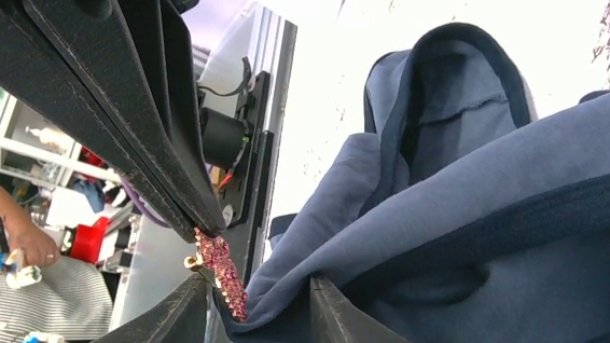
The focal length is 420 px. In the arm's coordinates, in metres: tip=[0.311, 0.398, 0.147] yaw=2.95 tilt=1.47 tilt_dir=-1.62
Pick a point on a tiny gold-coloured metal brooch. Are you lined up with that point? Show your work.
Tiny gold-coloured metal brooch: pixel (212, 251)
Spot straight below the gripper: (257, 282)
Gap right in the image ≈ 0.003 m
Gap up in the image ≈ 0.005 m
Image right, in the arm's axes = (cos(yaw), sin(yaw)) = (cos(2.95), sin(2.95)) = (-0.982, 0.190)
Image up, in the arm's axes = (-sin(yaw), cos(yaw)) = (-0.190, -0.982)
Move = gap right * image right + gap up * image up = 0.003 * (-0.982, 0.190) + 0.005 * (-0.190, -0.982) = (-0.004, -0.004) m
New position = tip + move = (0.311, 0.398) + (-0.004, -0.004) = (0.307, 0.394) m
Length of the move = sqrt((-0.004)^2 + (-0.004)^2) = 0.006 m
Lined up (within 0.02 m)? 0.006 < 0.02, so yes
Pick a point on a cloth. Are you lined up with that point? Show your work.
Cloth: pixel (449, 151)
Spot straight below the gripper: (257, 282)
Gap right in the image ≈ 0.018 m
Gap up in the image ≈ 0.106 m
Image right, in the arm's axes = (cos(yaw), sin(yaw)) = (cos(2.95), sin(2.95)) = (-0.982, 0.190)
Image up, in the arm's axes = (-sin(yaw), cos(yaw)) = (-0.190, -0.982)
Move = gap right * image right + gap up * image up = 0.018 * (-0.982, 0.190) + 0.106 * (-0.190, -0.982) = (-0.038, -0.101) m
New position = tip + move = (0.311, 0.398) + (-0.038, -0.101) = (0.273, 0.297) m
Length of the move = sqrt((-0.038)^2 + (-0.101)^2) = 0.108 m
Lined up (within 0.02 m)? 0.108 >= 0.02, so no
